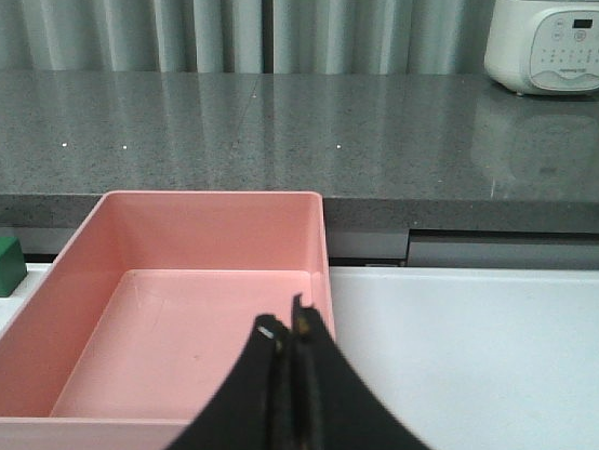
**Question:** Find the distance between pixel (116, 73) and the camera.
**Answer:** 1.089 meters

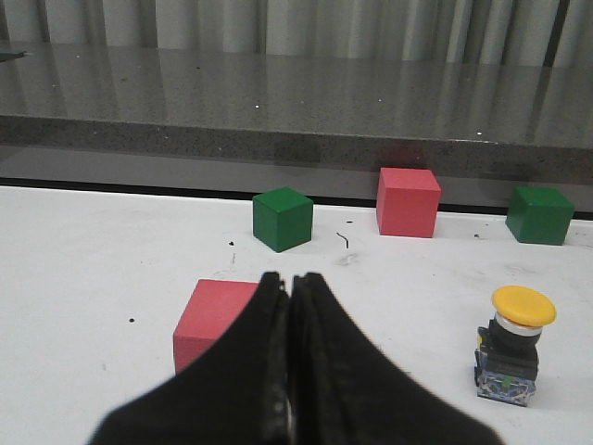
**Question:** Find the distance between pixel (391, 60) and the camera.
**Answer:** 1.095 meters

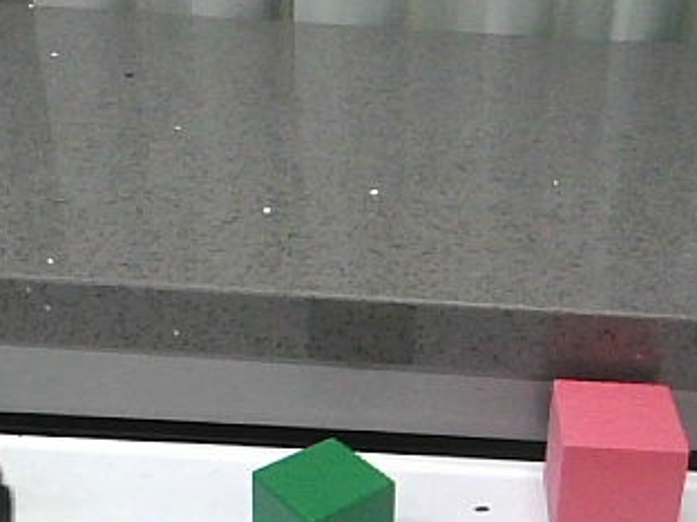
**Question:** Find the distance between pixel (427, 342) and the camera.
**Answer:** 0.574 meters

